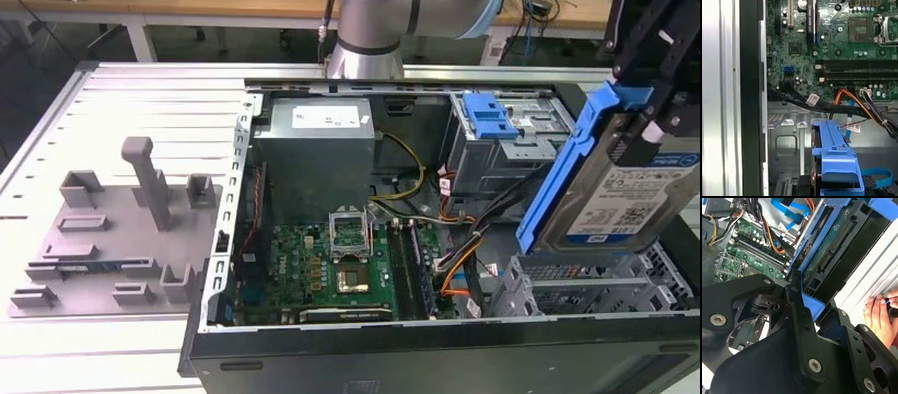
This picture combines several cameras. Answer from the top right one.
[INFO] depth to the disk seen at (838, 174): 12.6 cm
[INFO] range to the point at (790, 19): 41.3 cm
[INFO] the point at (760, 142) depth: 28.3 cm
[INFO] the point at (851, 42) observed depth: 42.6 cm
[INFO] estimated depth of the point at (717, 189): 46.3 cm
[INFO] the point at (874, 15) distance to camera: 42.3 cm
